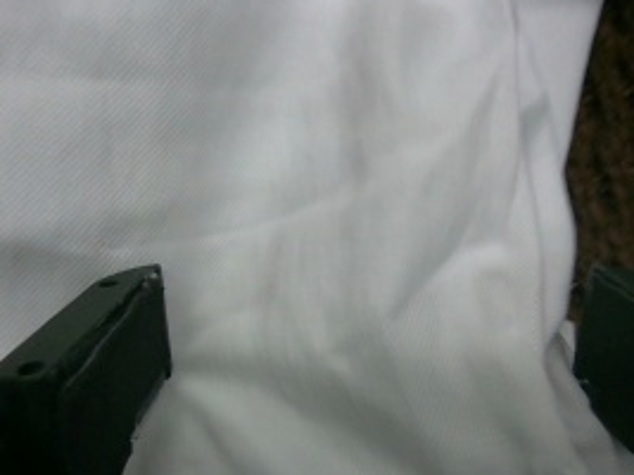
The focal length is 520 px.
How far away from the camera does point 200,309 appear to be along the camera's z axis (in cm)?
12.7

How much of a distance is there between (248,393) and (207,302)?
25 mm

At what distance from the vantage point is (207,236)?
13.4cm

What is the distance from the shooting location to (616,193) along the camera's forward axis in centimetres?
14.8

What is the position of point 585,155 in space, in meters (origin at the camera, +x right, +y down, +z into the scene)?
(0.080, -0.024, 0.151)

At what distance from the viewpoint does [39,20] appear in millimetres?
146

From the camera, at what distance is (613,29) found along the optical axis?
16.4 centimetres

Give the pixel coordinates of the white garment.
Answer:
(305, 210)

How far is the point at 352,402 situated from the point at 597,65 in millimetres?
131

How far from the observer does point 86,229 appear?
12.9 centimetres

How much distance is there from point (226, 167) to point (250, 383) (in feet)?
0.190

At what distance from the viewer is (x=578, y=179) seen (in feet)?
0.487

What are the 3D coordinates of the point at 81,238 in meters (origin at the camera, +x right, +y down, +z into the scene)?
(-0.058, 0.000, 0.129)

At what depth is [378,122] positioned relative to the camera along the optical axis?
14.8 centimetres
